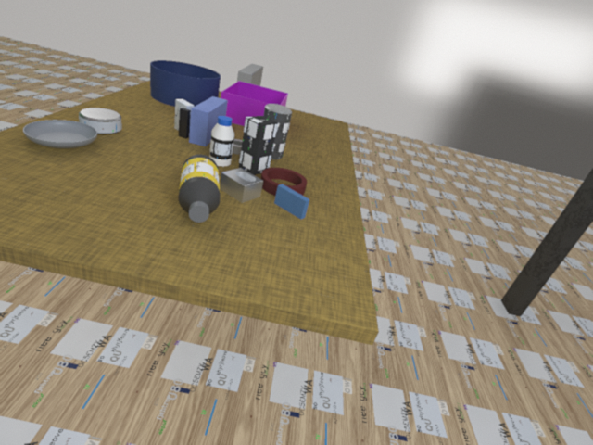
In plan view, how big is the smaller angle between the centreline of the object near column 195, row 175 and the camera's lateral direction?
78 deg

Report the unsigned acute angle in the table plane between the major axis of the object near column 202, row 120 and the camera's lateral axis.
83 deg

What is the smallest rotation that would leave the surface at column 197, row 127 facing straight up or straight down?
90 deg

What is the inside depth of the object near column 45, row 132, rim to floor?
0.8 inches

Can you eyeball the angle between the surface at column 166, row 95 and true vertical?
1 deg

